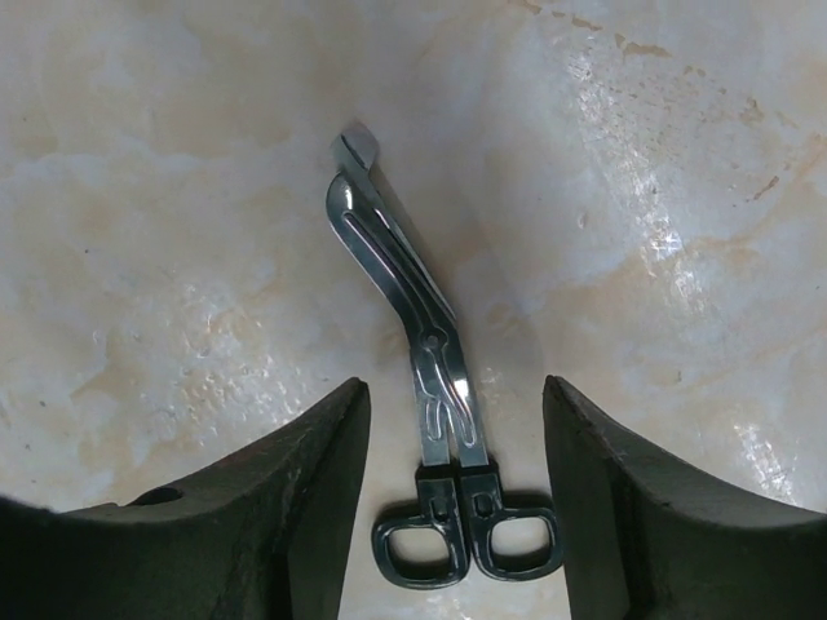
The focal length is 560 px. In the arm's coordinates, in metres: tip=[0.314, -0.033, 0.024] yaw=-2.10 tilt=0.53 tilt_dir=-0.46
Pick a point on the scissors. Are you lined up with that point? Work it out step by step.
Scissors: at (460, 506)
Spot straight below the gripper: (457, 376)
Offset right in the picture: about 0.001 m
Offset up in the picture: about -0.046 m
Picture right, in the arm's axes = (cos(yaw), sin(yaw)) = (cos(-2.10), sin(-2.10)) = (-0.505, -0.863)
Picture up, in the arm's axes = (-sin(yaw), cos(yaw)) = (0.863, -0.505)
Move = offset right * picture right + offset up * picture up = 0.001 * (-0.505, -0.863) + (-0.046) * (0.863, -0.505) = (-0.040, 0.022) m
Target = tip + move = (0.314, -0.033) + (-0.040, 0.022) = (0.274, -0.011) m
Length of the move = sqrt((-0.040)^2 + 0.022^2) = 0.046 m
Lined up (within 0.02 m)? 0.046 >= 0.02, so no
